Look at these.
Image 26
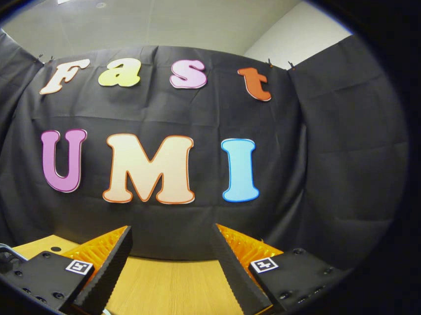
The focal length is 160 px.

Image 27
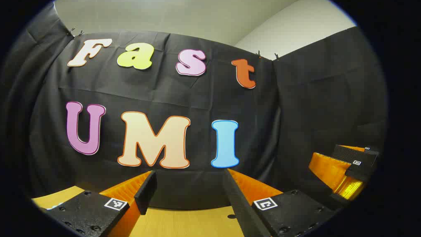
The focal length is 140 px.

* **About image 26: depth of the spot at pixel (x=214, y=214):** 62.3 cm.
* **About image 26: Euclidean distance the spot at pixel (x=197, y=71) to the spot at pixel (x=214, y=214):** 79.6 cm.
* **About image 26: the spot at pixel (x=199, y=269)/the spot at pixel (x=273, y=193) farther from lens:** The spot at pixel (x=273, y=193).
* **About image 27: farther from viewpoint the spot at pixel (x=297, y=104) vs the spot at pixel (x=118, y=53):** The spot at pixel (x=297, y=104).
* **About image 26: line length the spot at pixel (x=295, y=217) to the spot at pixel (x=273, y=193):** 28.3 cm.
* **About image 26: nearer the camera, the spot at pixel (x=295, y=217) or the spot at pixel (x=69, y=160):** The spot at pixel (x=69, y=160).
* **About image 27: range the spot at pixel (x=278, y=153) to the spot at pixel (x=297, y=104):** 37.4 cm.
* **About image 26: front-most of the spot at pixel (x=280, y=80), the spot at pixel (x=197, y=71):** The spot at pixel (x=197, y=71).
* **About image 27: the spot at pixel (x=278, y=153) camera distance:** 73.7 cm.
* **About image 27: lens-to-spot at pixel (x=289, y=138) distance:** 67.9 cm.
